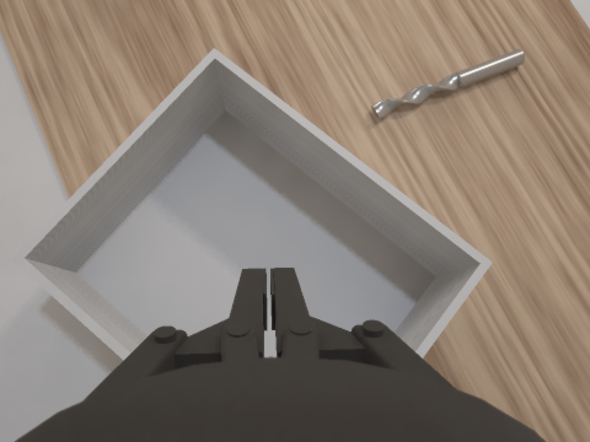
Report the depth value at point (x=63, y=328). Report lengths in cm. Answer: 25.1cm
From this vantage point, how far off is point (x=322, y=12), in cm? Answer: 29.6cm
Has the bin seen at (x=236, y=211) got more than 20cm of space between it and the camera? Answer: yes
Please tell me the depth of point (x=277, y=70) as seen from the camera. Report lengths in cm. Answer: 28.6cm
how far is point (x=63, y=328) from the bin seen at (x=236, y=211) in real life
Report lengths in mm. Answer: 110mm
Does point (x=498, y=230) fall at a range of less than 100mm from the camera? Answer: no
